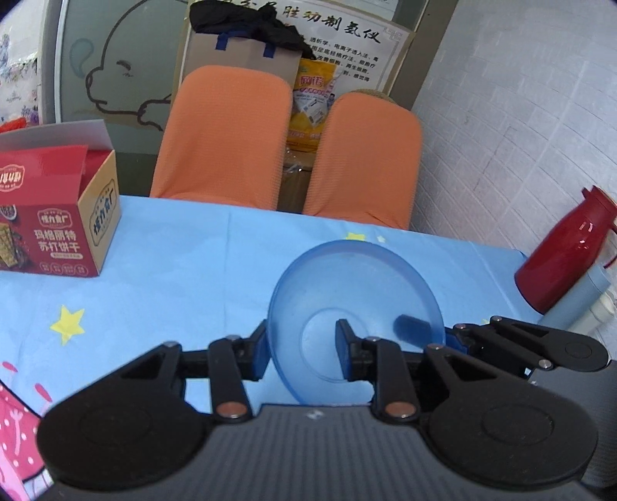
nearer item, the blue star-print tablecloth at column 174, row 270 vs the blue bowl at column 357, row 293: blue bowl
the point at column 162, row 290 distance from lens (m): 0.296
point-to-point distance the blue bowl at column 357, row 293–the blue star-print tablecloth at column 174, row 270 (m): 0.252
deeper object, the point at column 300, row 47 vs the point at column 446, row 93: point at column 446, row 93
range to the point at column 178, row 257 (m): 0.335
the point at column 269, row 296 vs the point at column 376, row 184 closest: point at column 269, row 296
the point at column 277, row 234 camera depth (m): 0.422
